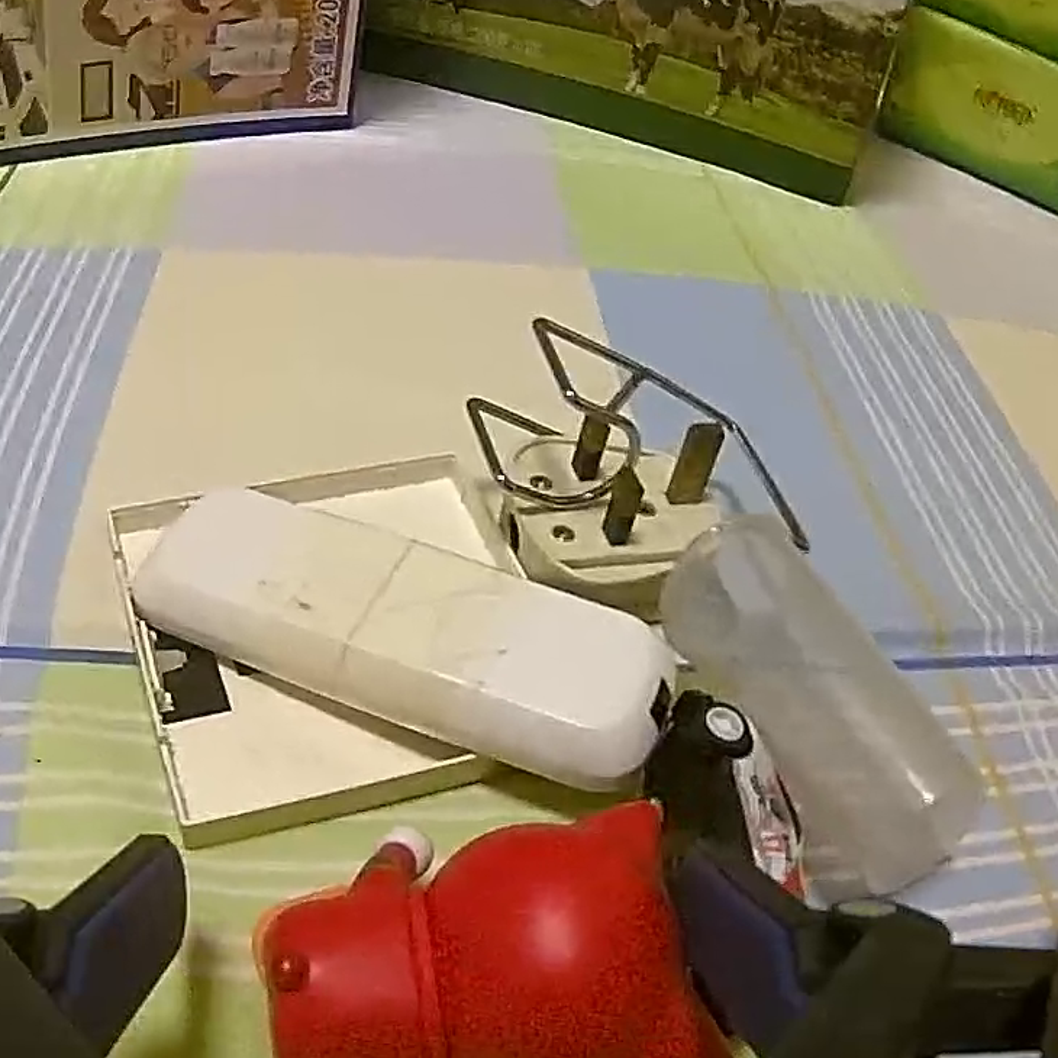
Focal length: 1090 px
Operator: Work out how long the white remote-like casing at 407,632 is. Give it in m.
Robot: Around 0.110 metres.
